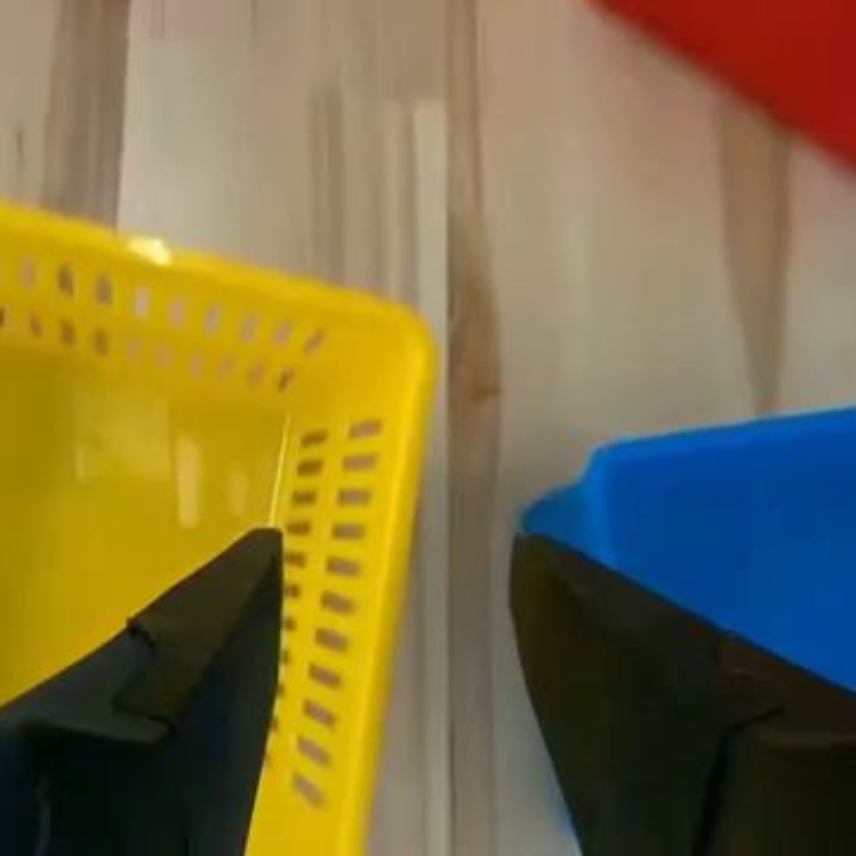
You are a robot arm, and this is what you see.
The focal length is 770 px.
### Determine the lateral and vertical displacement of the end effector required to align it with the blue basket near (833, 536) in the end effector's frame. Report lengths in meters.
right 0.143 m / down 0.055 m

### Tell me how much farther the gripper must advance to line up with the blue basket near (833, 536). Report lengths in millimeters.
117 mm

